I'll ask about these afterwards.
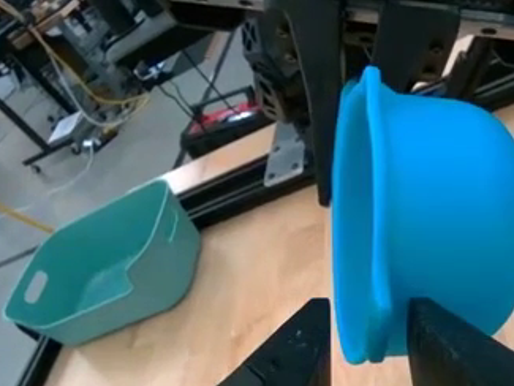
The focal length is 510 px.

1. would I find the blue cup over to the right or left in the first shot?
right
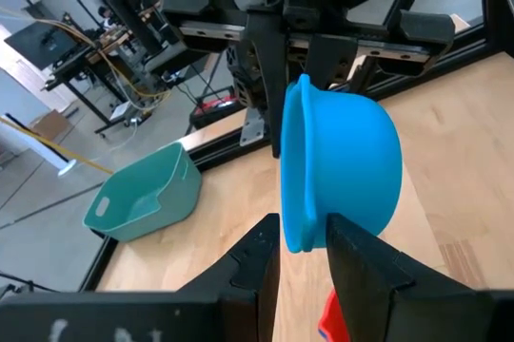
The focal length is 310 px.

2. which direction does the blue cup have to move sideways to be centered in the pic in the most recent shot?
left
